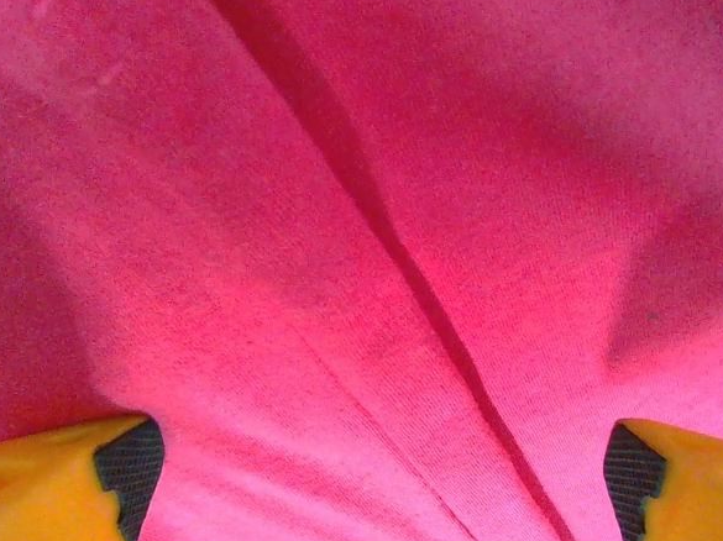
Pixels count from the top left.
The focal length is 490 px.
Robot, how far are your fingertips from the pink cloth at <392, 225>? 1.7 in
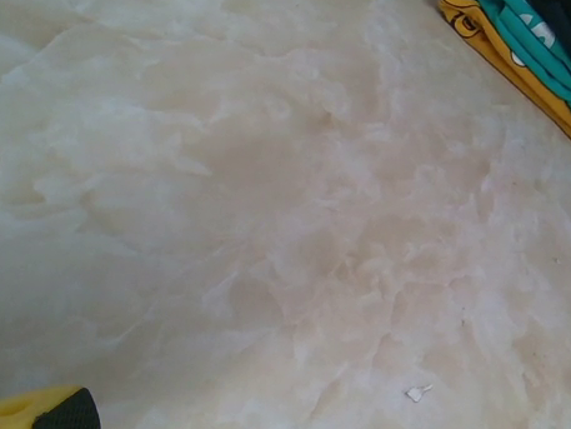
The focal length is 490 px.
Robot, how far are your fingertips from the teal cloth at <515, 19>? 13.7 in
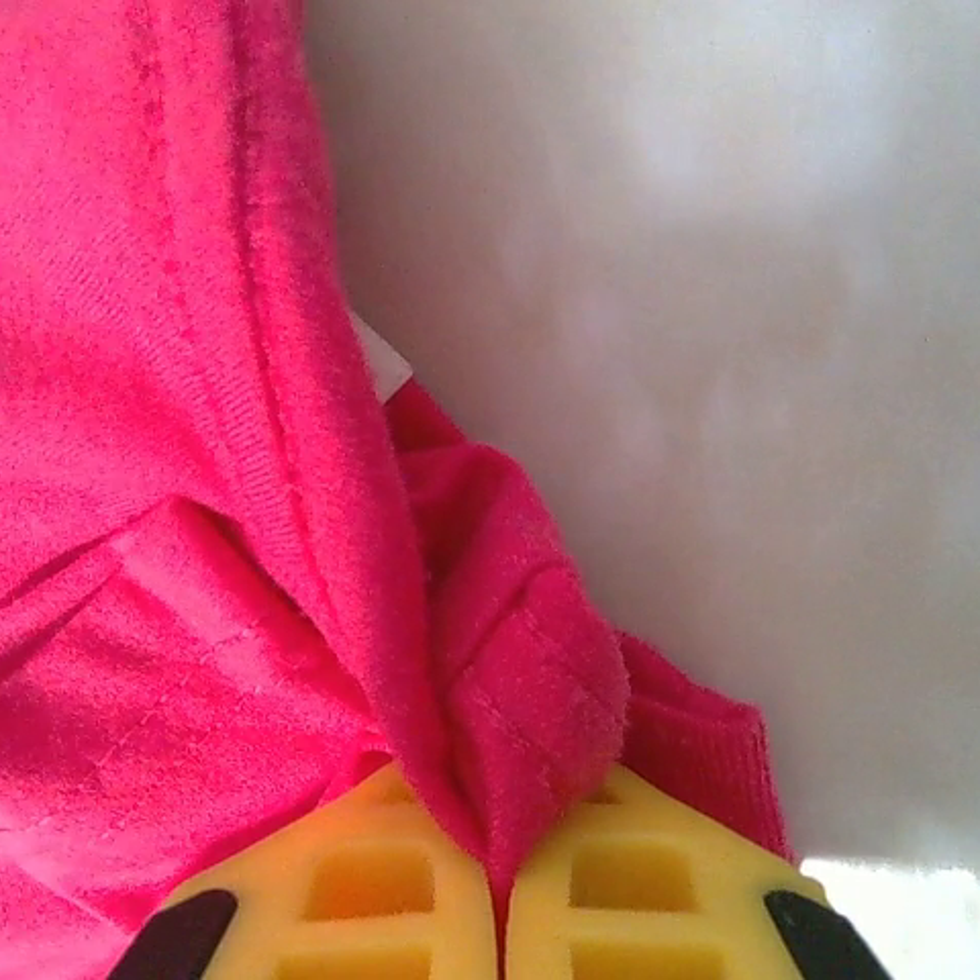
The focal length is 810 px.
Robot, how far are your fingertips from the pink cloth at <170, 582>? 1.9 in
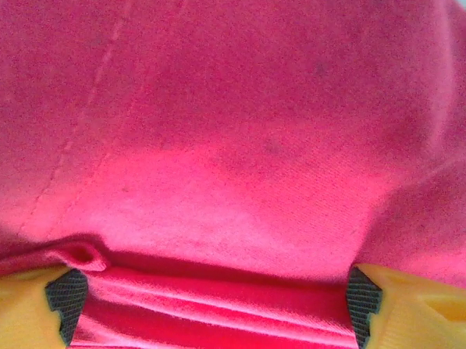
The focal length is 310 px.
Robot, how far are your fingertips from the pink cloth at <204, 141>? 1.8 in
